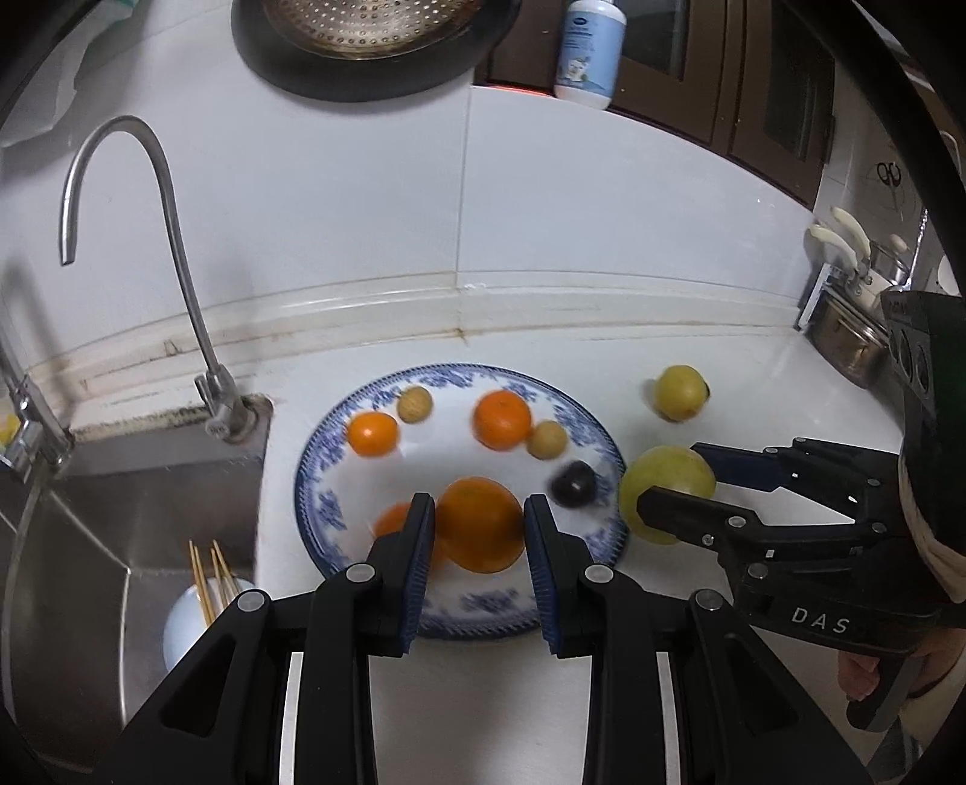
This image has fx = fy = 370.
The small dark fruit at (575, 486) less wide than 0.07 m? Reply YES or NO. YES
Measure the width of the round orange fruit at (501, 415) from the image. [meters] ~0.040 m
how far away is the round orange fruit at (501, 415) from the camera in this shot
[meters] ~0.245 m
